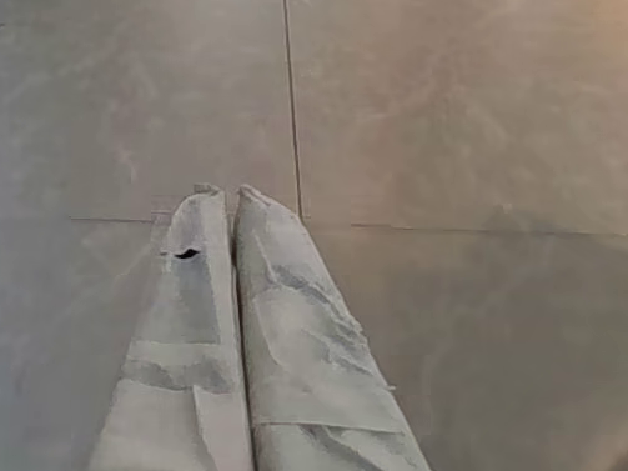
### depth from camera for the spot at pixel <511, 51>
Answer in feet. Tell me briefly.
Estimated at 4.6 ft.

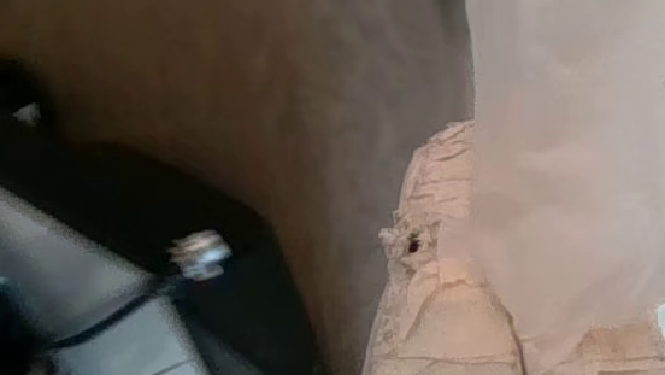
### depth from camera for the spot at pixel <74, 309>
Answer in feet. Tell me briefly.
Estimated at 1.8 ft.

